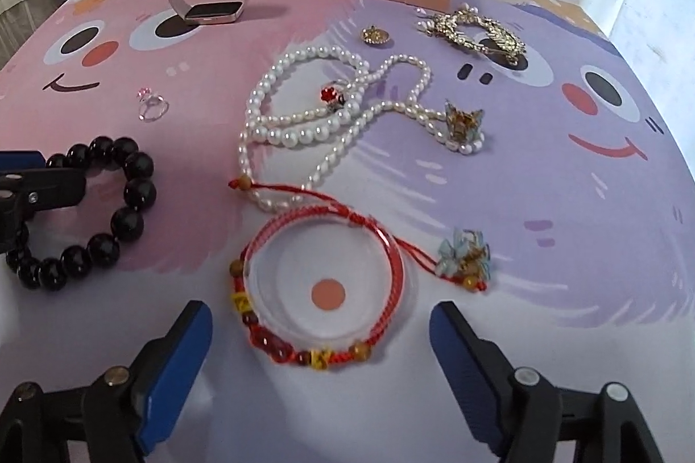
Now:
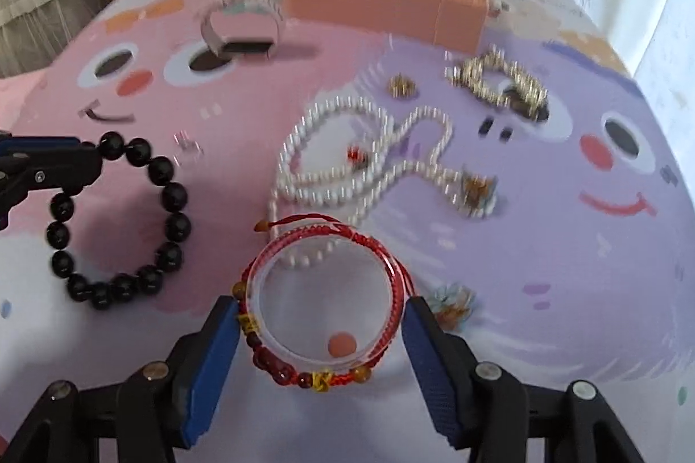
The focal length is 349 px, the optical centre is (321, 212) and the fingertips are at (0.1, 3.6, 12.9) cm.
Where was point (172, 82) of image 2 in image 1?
[138, 48]
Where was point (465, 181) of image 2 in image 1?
[450, 114]
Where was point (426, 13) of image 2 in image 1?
out of view
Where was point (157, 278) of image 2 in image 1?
[115, 248]
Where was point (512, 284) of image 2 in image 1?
[512, 220]
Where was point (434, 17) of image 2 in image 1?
out of view
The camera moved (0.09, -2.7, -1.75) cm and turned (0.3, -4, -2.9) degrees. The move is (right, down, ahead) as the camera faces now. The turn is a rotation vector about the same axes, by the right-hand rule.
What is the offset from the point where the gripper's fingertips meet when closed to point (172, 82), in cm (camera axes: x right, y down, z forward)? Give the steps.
In image 1: (138, 48)
Lens distortion: too large to triangulate
Depth by eye ≈ 24.0 cm
Right of the camera ≈ -11.5 cm
Down from the camera ≈ -10.1 cm
From the fingertips = (right, down, depth) − fingertips = (-11.5, -10.1, 24.0) − (0.1, 3.6, 12.9) = (-11.6, -13.7, 11.1) cm
Is that point where the fingertips would close? no
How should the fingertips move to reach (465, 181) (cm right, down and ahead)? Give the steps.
In image 1: (450, 114)
Lens distortion: too large to triangulate
Depth by eye ≈ 16.9 cm
Right of the camera ≈ 7.5 cm
Down from the camera ≈ -1.6 cm
From the fingertips = (right, down, depth) − fingertips = (7.5, -1.6, 16.9) − (0.1, 3.6, 12.9) = (7.4, -5.2, 4.0) cm
Is that point where the fingertips would close? no
